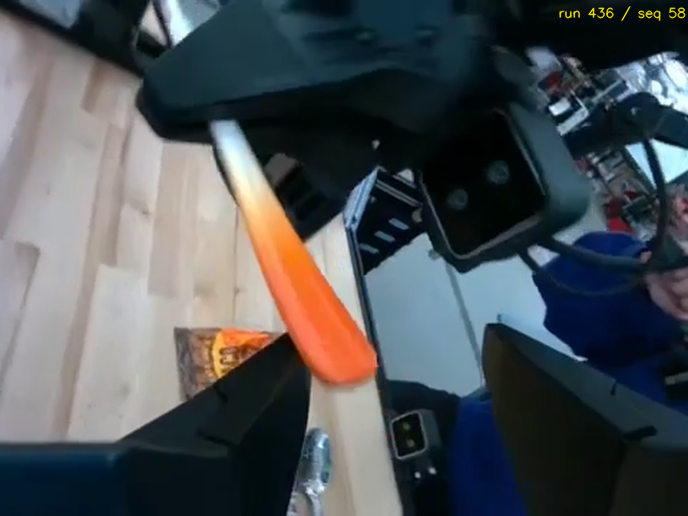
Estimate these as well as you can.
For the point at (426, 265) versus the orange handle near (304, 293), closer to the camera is the orange handle near (304, 293).
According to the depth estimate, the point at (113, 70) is 55.3 centimetres from the camera.
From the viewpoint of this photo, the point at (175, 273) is 45.5 centimetres away.
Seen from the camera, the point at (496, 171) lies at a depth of 15.7 centimetres.
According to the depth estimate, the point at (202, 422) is 6.3 centimetres from the camera.
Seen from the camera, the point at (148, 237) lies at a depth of 45.7 centimetres.
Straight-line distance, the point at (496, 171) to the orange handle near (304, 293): 9.6 centimetres.
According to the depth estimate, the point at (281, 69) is 10.7 centimetres from the camera.
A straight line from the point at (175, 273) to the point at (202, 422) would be 41.8 centimetres long.
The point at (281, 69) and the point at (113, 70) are 54.3 centimetres apart.
